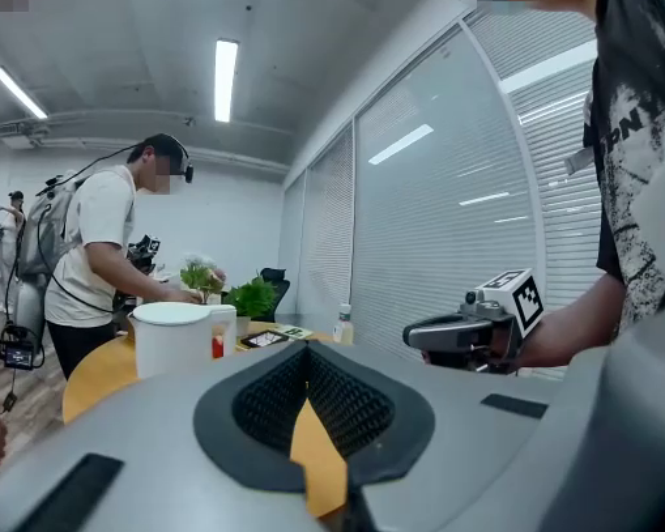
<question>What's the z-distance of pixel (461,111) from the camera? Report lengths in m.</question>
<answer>0.71m</answer>
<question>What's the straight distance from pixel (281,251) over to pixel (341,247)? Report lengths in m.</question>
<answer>1.92m</answer>
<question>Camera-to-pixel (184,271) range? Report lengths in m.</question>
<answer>0.66m</answer>
